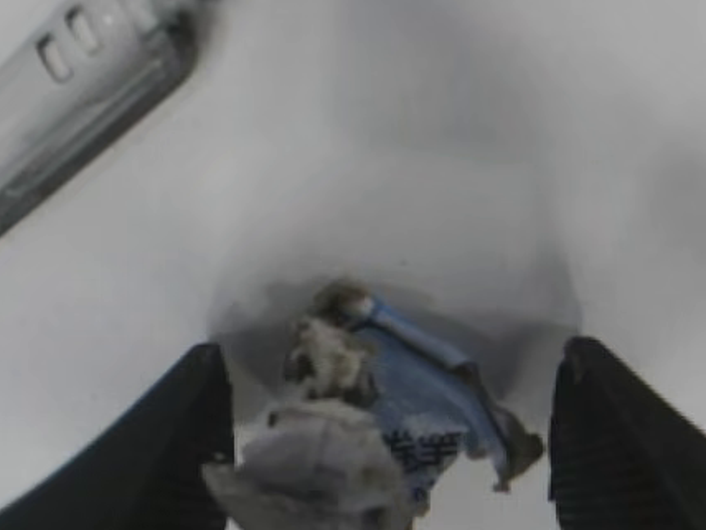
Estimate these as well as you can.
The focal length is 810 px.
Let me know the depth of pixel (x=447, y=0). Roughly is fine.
10 cm, roughly.
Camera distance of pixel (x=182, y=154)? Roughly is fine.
About 11 cm.
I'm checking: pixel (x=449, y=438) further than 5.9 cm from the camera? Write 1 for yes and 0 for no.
1
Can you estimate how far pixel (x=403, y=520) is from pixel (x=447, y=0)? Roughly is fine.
Looks like 6 cm.
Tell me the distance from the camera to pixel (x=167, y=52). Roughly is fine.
Its depth is about 10 cm.
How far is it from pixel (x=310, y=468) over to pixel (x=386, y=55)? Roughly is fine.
My estimate is 5 cm.
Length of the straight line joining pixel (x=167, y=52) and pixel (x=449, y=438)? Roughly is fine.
Estimated: 7 cm.
